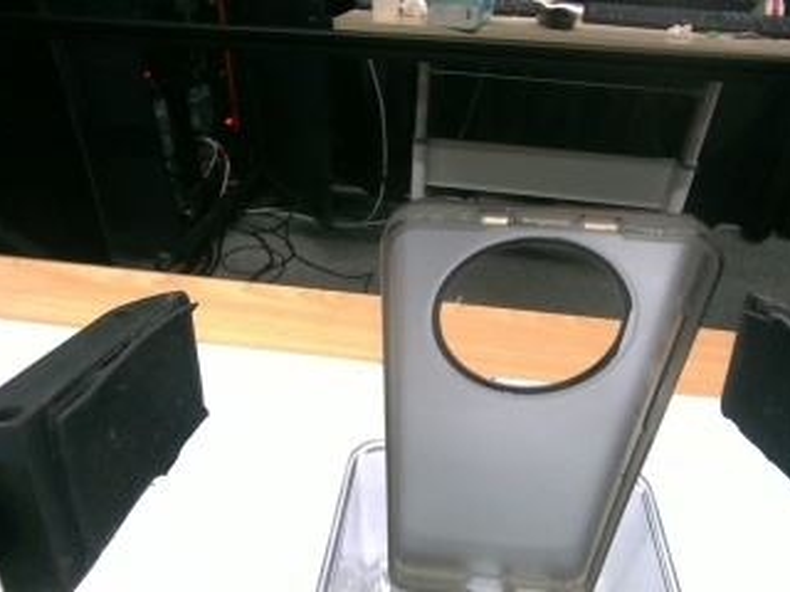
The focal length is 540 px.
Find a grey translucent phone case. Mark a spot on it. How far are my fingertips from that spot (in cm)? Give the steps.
Where the fingertips would meet: pixel (458, 327), depth ≈ 11.2 cm
Grey translucent phone case: pixel (517, 457), depth ≈ 17.3 cm
Ahead = object depth − fingertip depth = 17.3 − 11.2 = 6.1 cm
Right of the fingertips ≈ 2.4 cm
Down from the fingertips ≈ 4.6 cm
Total distance = √(ahead² + right² + down²) = √(6.1² + 2.4² + 4.6²) = 8.0 cm
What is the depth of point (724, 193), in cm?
197.1
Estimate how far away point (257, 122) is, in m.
1.834
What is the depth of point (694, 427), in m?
0.296
